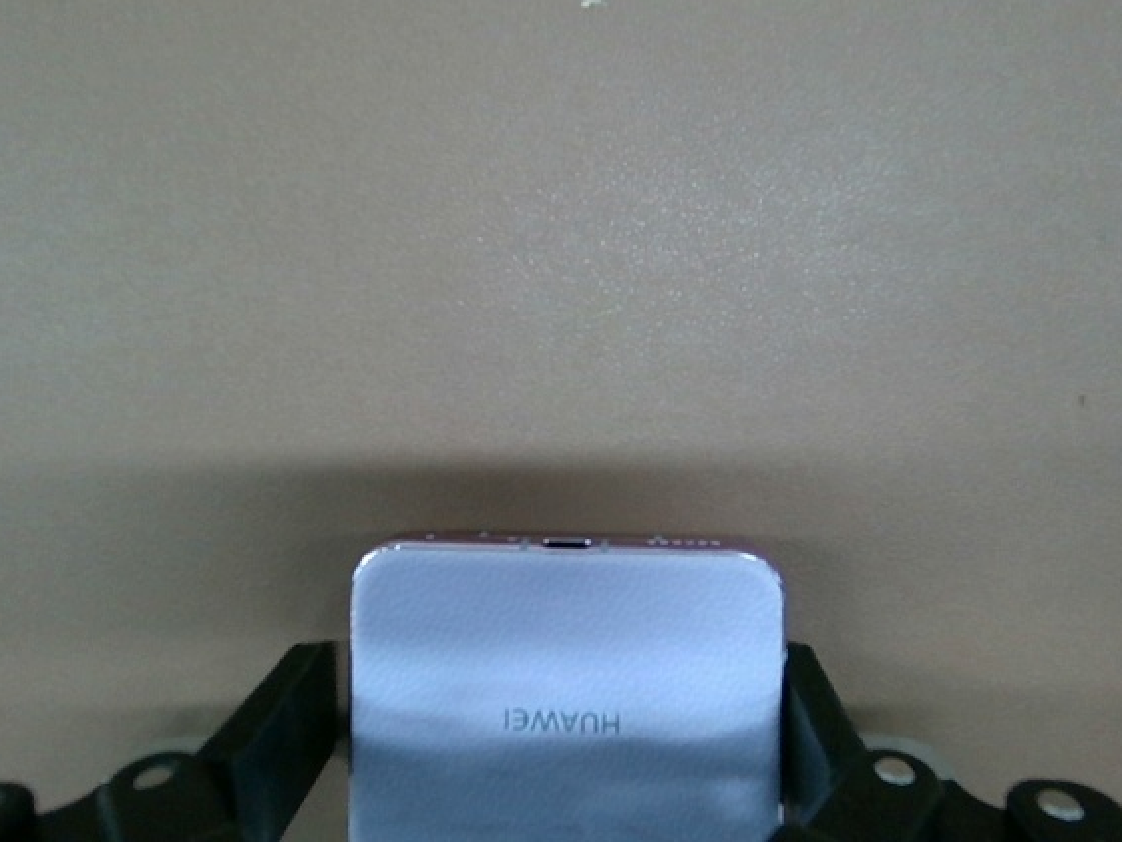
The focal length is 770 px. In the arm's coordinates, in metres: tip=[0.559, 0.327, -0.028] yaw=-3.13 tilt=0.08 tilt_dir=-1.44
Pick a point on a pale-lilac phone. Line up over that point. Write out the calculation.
Pale-lilac phone: pixel (567, 633)
Where the gripper would land: (552, 664)
Gap right in the picture ~ 0.006 m
Gap up in the picture ~ 0.020 m
Picture right, in the arm's axes = (cos(yaw), sin(yaw)) = (cos(-3.13), sin(-3.13)) = (-1.000, -0.012)
Picture up, in the arm's axes = (-sin(yaw), cos(yaw)) = (0.012, -1.000)
Move = gap right * picture right + gap up * picture up = 0.006 * (-1.000, -0.012) + 0.020 * (0.012, -1.000) = (-0.006, -0.020) m
Goal = tip + move = (0.559, 0.327) + (-0.006, -0.020) = (0.553, 0.307) m
Length of the move = sqrt((-0.006)**2 + (-0.020)**2) = 0.021 m
Lined up already (within 0.02 m)? 0.021 >= 0.02, so no
